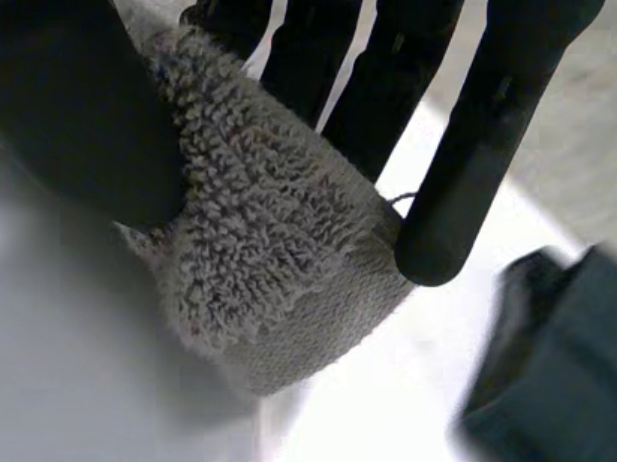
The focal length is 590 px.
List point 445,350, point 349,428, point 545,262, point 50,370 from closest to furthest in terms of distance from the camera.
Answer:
point 50,370 < point 349,428 < point 445,350 < point 545,262

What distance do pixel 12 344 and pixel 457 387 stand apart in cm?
18.6

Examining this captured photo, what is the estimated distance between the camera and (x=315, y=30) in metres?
0.140

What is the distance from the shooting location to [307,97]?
0.477ft

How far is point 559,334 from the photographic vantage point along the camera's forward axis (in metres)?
0.240

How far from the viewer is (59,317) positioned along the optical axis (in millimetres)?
148

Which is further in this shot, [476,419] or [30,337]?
[476,419]

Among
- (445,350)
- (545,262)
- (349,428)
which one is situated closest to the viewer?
(349,428)

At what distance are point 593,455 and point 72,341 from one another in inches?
6.95

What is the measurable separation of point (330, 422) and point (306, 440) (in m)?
0.015

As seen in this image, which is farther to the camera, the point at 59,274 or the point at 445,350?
the point at 445,350

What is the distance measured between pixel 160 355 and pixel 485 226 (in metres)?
0.336

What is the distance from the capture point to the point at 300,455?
174 millimetres

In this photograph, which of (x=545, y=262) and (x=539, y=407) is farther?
(x=545, y=262)

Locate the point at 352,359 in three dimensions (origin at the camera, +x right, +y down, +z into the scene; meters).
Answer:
(0.016, 0.048, 0.221)

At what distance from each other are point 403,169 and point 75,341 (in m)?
0.316

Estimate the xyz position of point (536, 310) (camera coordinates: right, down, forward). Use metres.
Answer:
(0.110, 0.039, 0.295)

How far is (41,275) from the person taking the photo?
0.497ft

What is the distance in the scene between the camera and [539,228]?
0.563 meters

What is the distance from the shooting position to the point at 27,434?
126 mm

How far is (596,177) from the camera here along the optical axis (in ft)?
1.933

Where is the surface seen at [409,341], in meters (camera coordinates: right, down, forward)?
(0.043, 0.048, 0.257)

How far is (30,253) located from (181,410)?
0.060 m
